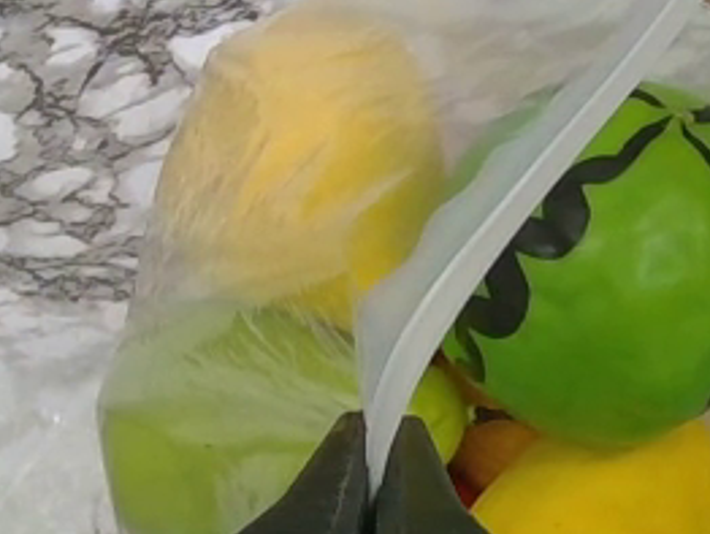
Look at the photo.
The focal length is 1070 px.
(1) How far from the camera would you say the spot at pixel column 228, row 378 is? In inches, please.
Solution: 9.2 inches
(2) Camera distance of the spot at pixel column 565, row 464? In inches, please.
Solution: 9.3 inches
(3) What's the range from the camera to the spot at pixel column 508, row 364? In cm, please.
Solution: 21.9 centimetres
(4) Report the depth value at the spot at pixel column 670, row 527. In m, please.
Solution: 0.230 metres
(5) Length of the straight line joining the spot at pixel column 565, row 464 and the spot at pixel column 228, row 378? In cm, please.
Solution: 7.7 centimetres
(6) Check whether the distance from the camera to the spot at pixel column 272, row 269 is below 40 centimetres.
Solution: Yes
